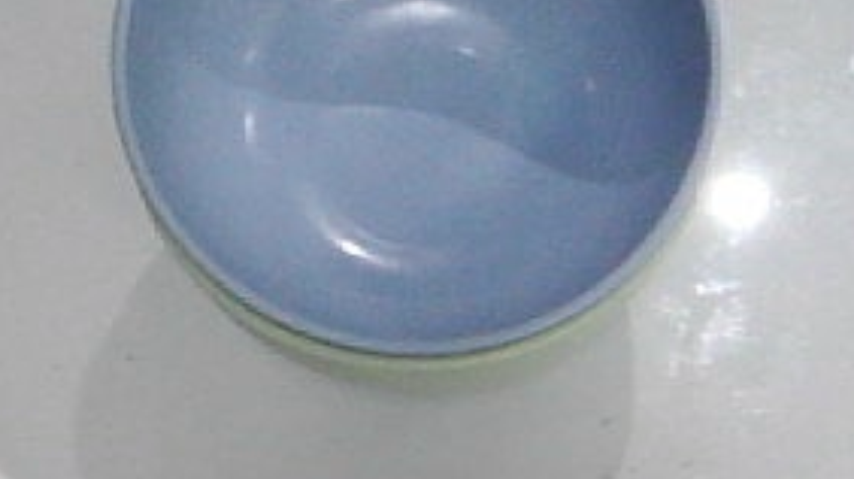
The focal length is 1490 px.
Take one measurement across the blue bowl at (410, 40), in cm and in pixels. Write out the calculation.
True size ≈ 13.3 cm
Edges: (116, 68), (710, 68)
Apparent size = 710 - 116 = 594 px
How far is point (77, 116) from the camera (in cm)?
41.7
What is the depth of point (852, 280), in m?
0.398
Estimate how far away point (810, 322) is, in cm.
39.2
